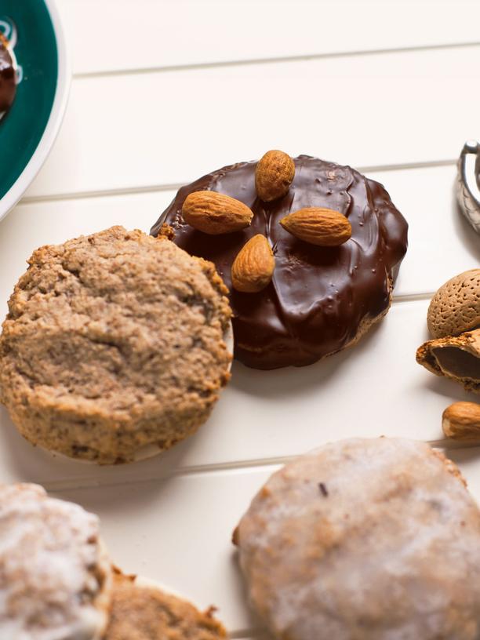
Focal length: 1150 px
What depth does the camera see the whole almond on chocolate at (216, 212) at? 13.9 in
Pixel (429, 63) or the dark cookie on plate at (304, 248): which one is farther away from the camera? Pixel (429, 63)
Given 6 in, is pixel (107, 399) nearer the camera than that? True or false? False
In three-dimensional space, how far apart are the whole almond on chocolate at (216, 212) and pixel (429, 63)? 4.6 in
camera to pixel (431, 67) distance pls 16.4 in
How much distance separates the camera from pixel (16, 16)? 15.6 in
